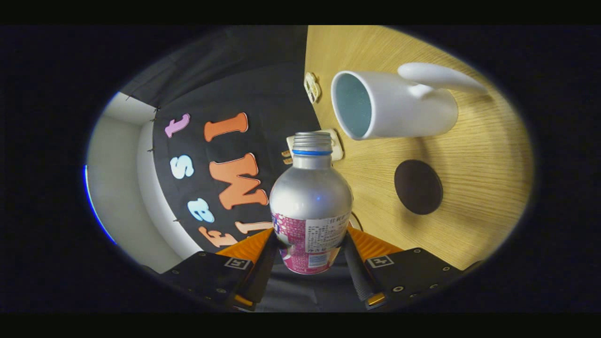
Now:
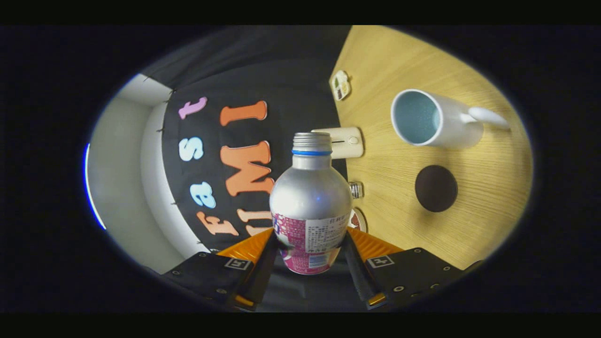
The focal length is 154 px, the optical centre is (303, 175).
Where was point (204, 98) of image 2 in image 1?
[186, 115]
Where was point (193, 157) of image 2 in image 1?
[185, 174]
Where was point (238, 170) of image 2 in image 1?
[229, 184]
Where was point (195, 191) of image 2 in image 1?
[192, 208]
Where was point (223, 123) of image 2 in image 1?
[208, 138]
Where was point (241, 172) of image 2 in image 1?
[232, 186]
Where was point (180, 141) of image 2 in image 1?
[170, 159]
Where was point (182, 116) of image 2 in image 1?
[169, 135]
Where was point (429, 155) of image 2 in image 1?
[403, 148]
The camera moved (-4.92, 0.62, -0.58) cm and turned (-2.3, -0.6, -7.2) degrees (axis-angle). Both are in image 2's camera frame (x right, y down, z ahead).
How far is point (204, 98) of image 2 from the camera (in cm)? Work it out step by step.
Same point in image 1: (186, 115)
Lens distortion: too large to triangulate
Depth by eye ≈ 68.7 cm
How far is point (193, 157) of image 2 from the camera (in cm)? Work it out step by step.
Same point in image 1: (185, 174)
Lens distortion: too large to triangulate
Depth by eye ≈ 77.9 cm
